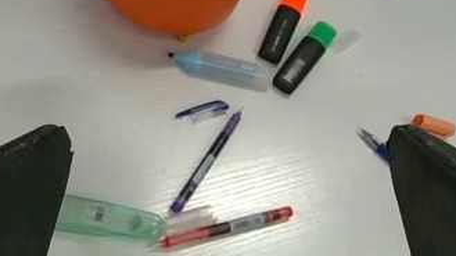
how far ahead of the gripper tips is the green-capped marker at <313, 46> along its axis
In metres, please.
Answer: 0.298 meters
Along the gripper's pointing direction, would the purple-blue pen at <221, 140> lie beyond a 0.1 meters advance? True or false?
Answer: true
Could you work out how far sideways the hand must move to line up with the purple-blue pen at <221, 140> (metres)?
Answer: left by 0.017 meters
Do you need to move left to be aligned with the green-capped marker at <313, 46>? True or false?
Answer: false
